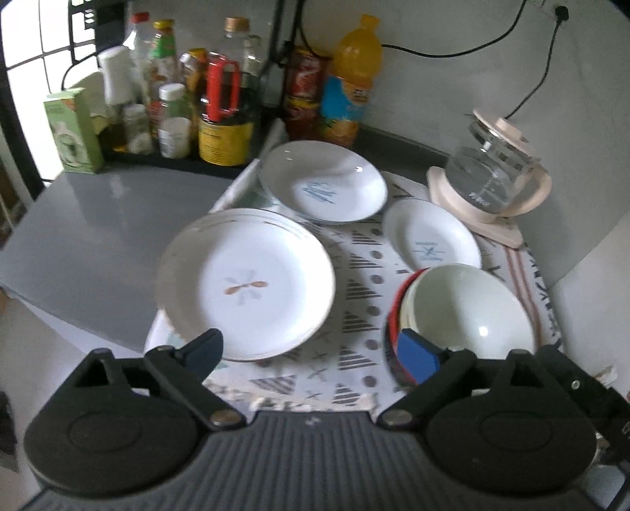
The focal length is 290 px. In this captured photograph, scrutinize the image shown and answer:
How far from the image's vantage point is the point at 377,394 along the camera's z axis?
308 millimetres

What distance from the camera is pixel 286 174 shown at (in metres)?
0.486

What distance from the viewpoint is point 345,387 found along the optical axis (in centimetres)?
30.7

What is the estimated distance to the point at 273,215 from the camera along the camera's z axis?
39.3 cm

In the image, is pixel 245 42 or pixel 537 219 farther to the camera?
pixel 537 219

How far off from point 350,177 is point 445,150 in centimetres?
27.5

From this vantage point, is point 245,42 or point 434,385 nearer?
point 434,385

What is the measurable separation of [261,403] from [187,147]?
17.14 inches

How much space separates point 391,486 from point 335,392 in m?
0.285

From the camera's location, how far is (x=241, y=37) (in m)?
0.317

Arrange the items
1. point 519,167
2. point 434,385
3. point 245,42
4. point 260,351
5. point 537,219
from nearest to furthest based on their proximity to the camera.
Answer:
point 434,385 → point 260,351 → point 245,42 → point 519,167 → point 537,219

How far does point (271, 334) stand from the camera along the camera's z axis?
318 mm

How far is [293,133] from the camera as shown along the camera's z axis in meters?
0.541

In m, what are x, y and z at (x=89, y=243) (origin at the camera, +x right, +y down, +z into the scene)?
(-0.336, -0.027, 0.350)

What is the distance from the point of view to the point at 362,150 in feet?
1.929

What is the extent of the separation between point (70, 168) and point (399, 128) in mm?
702

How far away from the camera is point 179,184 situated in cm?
44.7

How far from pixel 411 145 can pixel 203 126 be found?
0.436 meters

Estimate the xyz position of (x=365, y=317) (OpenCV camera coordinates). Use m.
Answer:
(0.069, 0.072, 0.364)

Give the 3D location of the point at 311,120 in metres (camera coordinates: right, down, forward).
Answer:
(0.002, -0.274, 0.523)

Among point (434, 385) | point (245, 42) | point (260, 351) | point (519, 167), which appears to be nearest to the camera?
point (434, 385)

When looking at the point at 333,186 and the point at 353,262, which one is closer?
the point at 353,262

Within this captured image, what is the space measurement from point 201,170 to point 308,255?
0.835ft
